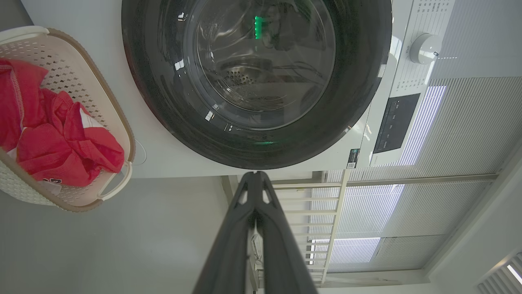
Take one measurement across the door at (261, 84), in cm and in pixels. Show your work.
Physical size ≈ 47.2 cm
Edges: (136, 84), (374, 84)
Size in the image = 374 - 136 = 238 px
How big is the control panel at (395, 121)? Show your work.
Physical size ≈ 15.1 cm
Edges: (386, 151), (404, 95)
Size in the image = √((404 - 386)² + (151 - 95)²) = 59 px
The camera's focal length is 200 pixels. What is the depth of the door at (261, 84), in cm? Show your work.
Depth = focal length · physical size / size in the image = 200 · 47.2 / 238 = 39.7 cm
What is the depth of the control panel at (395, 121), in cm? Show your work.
Depth = focal length · physical size / size in the image = 200 · 15.1 / 59 = 51.2 cm
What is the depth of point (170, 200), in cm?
90.8
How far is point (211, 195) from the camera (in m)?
1.44
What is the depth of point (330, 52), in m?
0.39
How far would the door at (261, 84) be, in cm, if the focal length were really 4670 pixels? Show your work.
Depth = focal length · physical size / size in the image = 4670 · 47.2 / 238 = 926.2 cm
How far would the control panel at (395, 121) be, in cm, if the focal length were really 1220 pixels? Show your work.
Depth = focal length · physical size / size in the image = 1220 · 15.1 / 59 = 312.2 cm
